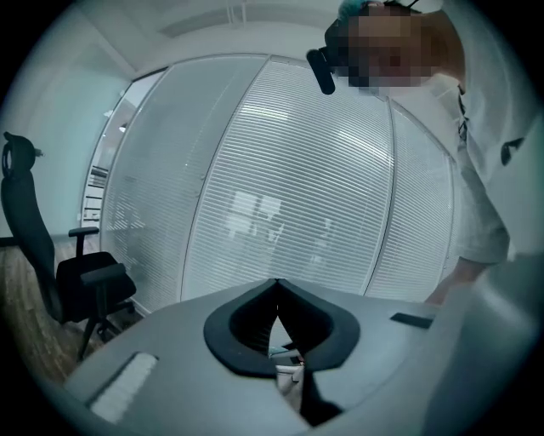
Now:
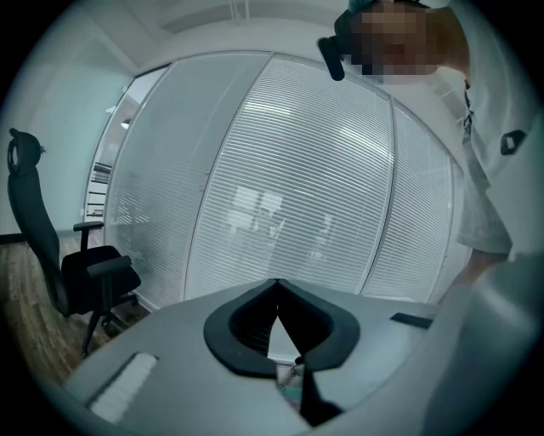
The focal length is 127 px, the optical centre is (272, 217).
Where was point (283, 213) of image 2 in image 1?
[282, 218]
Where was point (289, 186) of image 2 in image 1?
[287, 190]
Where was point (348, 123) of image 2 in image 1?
[346, 125]
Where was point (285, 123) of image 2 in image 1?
[282, 126]
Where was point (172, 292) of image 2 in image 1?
[168, 299]
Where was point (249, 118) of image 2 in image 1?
[245, 122]
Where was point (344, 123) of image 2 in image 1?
[342, 125]
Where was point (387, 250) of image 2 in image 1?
[389, 254]
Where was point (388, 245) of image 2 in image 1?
[389, 249]
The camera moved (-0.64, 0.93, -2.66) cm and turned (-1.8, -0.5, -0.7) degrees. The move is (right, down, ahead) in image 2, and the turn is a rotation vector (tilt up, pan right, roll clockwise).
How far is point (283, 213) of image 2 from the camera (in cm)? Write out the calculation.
In image 1: (282, 218)
Lens distortion: small
With the camera's turn undone = (282, 218) rotated by (1.8, 0.5, 0.7) degrees = (283, 214)
Shift in y = 214 - 213 = 1 px, too small to triangulate
Depth by eye: about 68.2 cm
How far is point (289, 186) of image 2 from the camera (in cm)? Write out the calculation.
In image 1: (287, 190)
Lens distortion: small
With the camera's turn undone = (287, 190) rotated by (1.8, 0.5, 0.7) degrees = (289, 186)
Shift in x = 289 - 289 = 0 px, too small to triangulate
Depth by eye: about 67.8 cm
